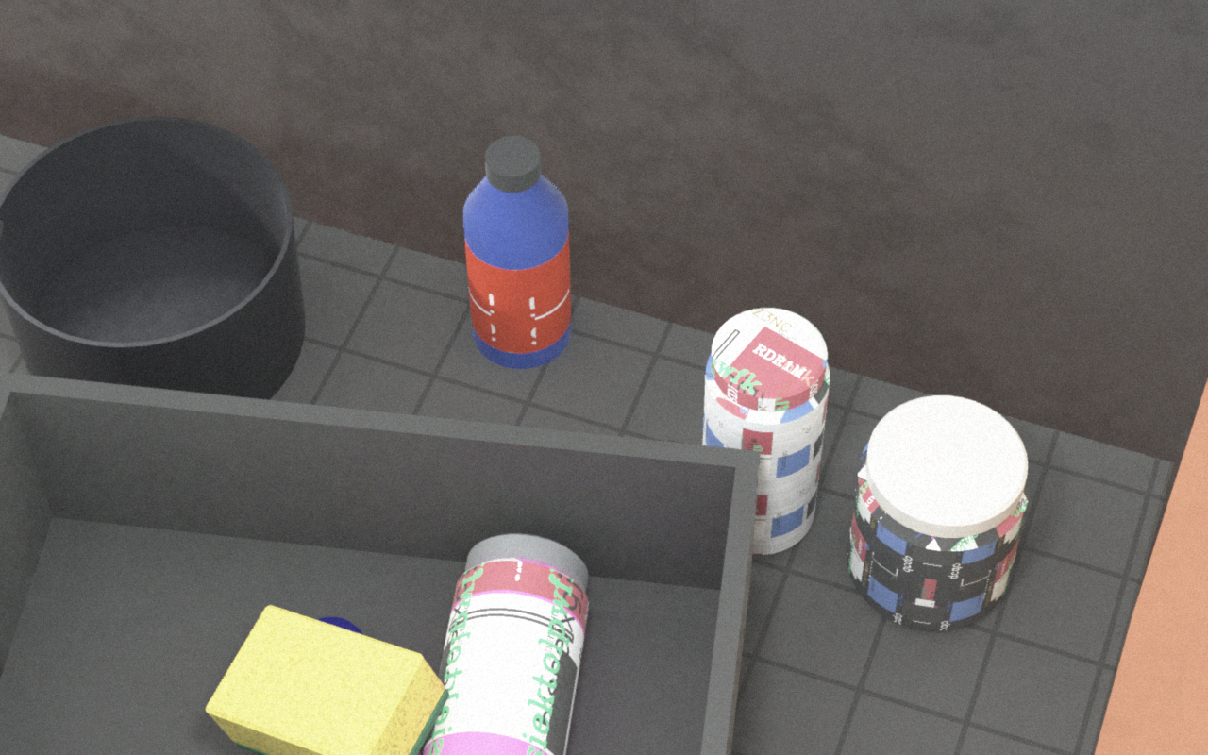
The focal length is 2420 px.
[request] From the camera, how far is the pot near (154, 260)?
[reply] 1.46 m, roughly.
[request] What's the z-distance of the sponge near (325, 692) from the camera?
[reply] Close to 1.18 m.
[request] Check whether the surface at (182, 245) lies at a greater depth than the jar near (512, 649). Write 1 for yes and 0 for no.
[reply] 1
[request] Give the depth of the surface at (965, 729) relative to the camera.
[reply] Close to 1.27 m.
